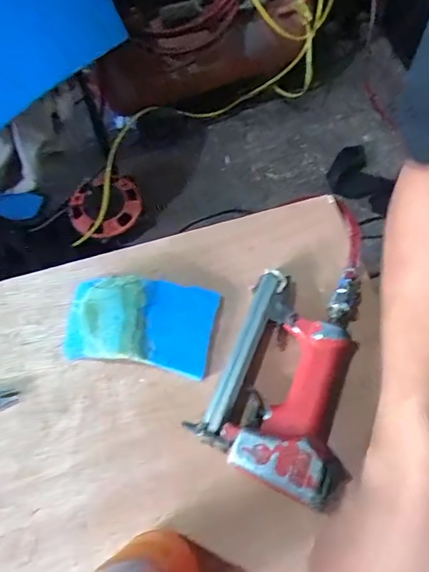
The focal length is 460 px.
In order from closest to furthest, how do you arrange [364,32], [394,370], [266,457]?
[394,370], [266,457], [364,32]

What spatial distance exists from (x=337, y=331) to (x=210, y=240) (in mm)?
180

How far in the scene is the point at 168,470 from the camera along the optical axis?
17.80 inches

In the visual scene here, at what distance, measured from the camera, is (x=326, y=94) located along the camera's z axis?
56.34 inches

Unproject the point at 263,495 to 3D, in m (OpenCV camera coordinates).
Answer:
(0.047, 0.201, 0.440)

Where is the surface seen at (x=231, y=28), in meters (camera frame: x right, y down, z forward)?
(0.045, -0.674, 1.200)

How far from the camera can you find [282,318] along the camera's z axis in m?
0.485

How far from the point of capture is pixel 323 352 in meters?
0.456

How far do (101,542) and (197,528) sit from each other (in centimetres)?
9.1

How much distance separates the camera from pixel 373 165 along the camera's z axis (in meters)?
1.397

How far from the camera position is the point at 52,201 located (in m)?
1.403

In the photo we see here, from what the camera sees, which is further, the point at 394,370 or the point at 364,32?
the point at 364,32

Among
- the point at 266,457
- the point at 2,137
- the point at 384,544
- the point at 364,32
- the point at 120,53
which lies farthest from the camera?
the point at 364,32

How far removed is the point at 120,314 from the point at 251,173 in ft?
3.376

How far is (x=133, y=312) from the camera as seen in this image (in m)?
0.479

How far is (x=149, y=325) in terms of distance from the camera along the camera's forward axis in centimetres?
48.1

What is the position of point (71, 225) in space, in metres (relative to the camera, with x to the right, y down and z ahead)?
(-0.400, -0.169, 1.285)

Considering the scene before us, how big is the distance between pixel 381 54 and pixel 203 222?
77.8 centimetres

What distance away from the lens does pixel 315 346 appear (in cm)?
45.7

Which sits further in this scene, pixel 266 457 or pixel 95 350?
pixel 95 350

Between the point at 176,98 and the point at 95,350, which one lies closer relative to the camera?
the point at 95,350

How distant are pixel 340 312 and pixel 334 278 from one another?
54mm

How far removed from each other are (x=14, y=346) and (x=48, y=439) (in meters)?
0.110
